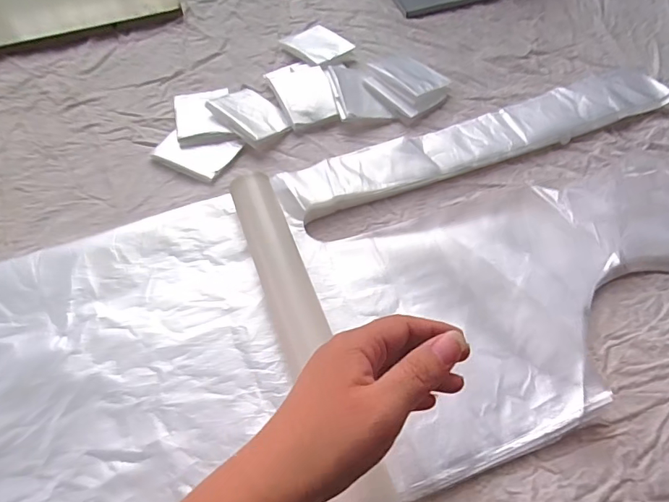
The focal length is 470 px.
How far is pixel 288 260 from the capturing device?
0.39 meters

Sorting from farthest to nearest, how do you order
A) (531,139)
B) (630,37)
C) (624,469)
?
1. (630,37)
2. (531,139)
3. (624,469)

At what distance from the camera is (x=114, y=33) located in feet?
2.03

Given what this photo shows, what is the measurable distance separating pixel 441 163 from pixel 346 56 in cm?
20.7

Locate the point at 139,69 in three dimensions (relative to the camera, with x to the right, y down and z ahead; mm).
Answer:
(-243, -228, 583)

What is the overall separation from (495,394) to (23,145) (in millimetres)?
543

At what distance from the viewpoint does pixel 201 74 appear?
22.70 inches

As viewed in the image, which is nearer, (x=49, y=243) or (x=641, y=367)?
(x=641, y=367)

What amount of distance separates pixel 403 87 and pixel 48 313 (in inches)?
16.64

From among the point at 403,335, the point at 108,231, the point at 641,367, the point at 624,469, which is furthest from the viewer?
the point at 108,231

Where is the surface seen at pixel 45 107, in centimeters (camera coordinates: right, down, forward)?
(-33.9, -16.9, 54.8)

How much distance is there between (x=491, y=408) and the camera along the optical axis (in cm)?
35.3

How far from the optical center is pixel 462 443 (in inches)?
13.32

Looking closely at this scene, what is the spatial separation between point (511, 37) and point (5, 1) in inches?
26.91

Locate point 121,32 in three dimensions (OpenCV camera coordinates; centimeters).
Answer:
(-28.3, -29.2, 62.1)

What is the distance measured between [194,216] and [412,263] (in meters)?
0.21

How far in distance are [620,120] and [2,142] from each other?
26.92 inches

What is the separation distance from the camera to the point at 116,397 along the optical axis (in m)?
0.36

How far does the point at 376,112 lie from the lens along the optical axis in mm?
528

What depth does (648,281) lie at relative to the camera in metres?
0.42

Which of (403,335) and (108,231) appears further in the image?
(108,231)

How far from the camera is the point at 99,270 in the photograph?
16.39 inches

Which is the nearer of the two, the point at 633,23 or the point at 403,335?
the point at 403,335
